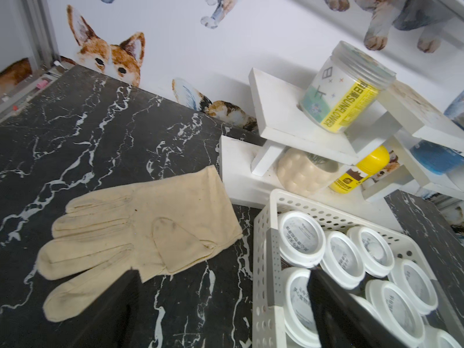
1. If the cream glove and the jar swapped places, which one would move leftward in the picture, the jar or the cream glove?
the jar
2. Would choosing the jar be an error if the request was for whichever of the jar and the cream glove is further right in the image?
no
